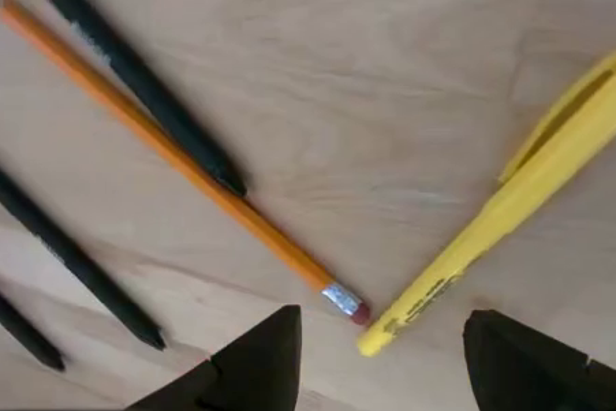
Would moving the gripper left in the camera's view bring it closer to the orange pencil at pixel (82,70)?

yes

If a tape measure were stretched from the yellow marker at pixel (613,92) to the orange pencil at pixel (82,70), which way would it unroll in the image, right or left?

left

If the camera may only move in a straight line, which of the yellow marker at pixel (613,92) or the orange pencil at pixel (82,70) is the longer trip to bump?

the orange pencil

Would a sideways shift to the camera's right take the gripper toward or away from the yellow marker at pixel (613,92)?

toward

